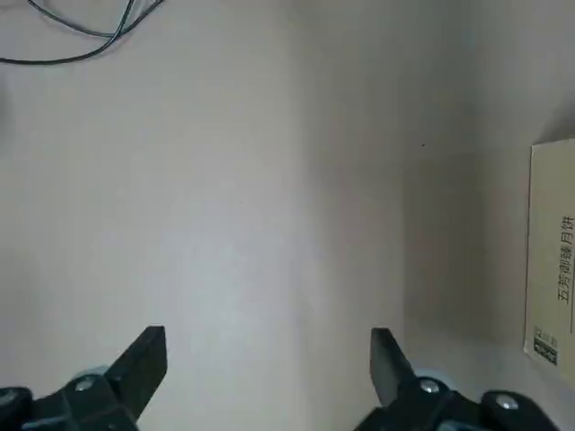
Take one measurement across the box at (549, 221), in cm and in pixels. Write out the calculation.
Physical size: about 33.0 cm
Edge pixels: (549, 143), (549, 368)
Size in the image = 368 - 143 = 225 px
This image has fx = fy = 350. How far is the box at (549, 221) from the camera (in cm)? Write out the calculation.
Distance from the camera = focal length * physical size / size in the image = 350 * 33.0 / 225 = 51.3 cm
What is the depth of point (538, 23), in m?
0.522
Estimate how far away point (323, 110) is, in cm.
53.1
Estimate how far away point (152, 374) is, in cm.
12.8
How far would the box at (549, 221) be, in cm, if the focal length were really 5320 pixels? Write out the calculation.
Distance from the camera = focal length * physical size / size in the image = 5320 * 33.0 / 225 = 780.3 cm
